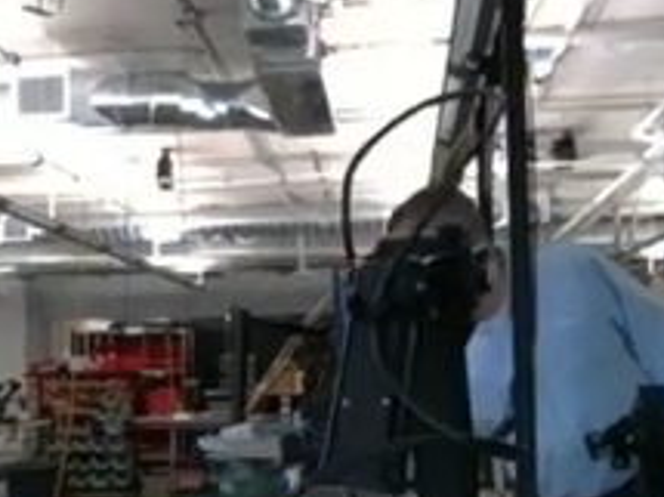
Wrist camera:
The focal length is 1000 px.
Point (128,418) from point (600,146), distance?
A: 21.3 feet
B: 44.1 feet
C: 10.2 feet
C
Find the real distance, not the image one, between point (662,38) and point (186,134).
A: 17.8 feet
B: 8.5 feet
B
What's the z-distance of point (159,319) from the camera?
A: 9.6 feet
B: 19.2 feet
B
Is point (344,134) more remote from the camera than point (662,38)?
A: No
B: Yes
B
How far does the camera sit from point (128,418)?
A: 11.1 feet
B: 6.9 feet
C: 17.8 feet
C
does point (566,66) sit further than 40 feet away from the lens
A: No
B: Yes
A
